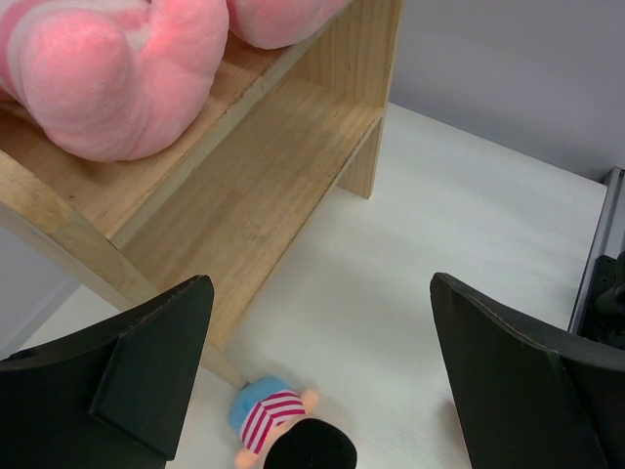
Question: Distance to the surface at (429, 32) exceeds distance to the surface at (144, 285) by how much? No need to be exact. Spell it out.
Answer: fifty centimetres

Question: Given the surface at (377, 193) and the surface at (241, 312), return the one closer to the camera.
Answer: the surface at (241, 312)

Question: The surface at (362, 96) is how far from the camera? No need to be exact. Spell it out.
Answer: fifty-two centimetres

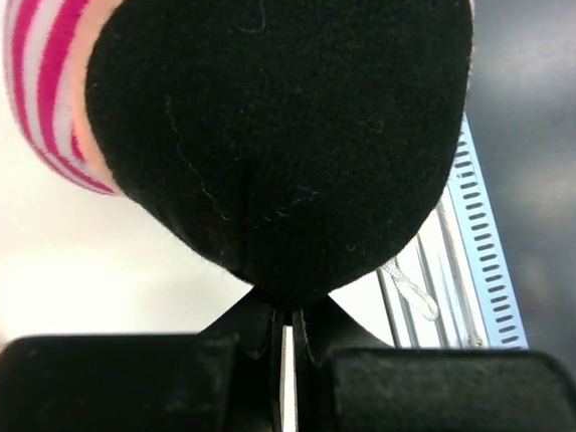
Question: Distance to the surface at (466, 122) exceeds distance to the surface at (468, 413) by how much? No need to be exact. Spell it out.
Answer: thirty-eight centimetres

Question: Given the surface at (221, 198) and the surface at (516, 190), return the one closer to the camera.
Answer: the surface at (221, 198)

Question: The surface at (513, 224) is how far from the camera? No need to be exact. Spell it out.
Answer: forty-one centimetres

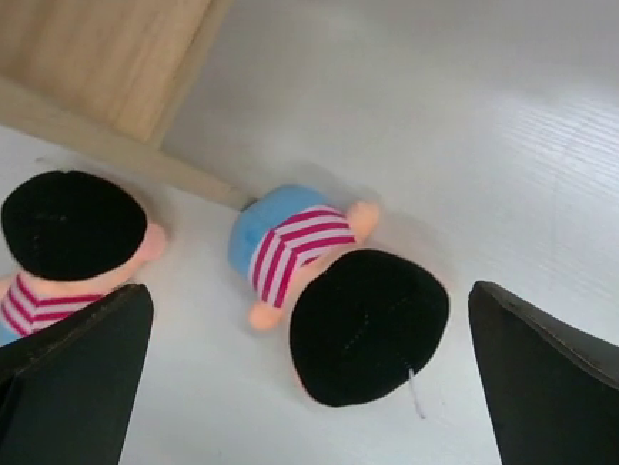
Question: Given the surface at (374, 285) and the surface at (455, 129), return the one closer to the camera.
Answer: the surface at (374, 285)

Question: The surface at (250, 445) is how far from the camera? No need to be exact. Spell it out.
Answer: forty-six centimetres

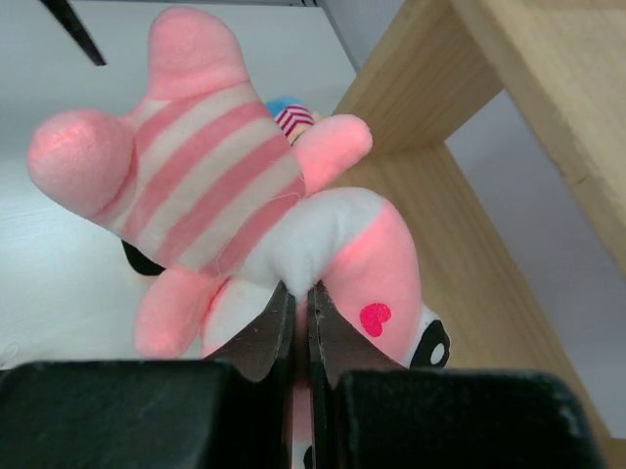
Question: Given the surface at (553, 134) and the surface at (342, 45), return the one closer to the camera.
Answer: the surface at (553, 134)

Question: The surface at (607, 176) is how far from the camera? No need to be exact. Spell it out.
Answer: seventeen centimetres

